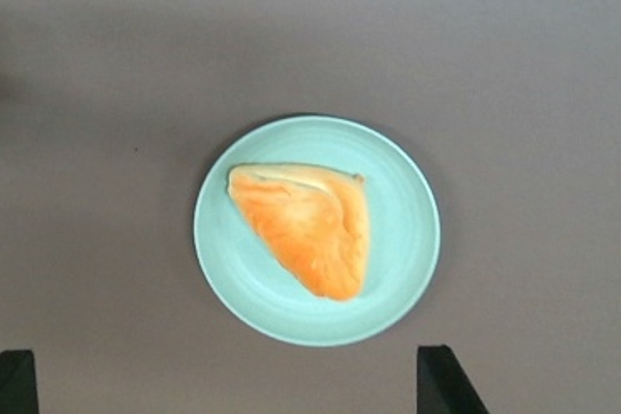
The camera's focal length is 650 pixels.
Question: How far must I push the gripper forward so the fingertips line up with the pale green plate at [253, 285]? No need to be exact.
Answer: Approximately 38 centimeters.

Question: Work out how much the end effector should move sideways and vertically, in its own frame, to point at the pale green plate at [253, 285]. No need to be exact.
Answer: Left by 1 centimeter; down by 14 centimeters.

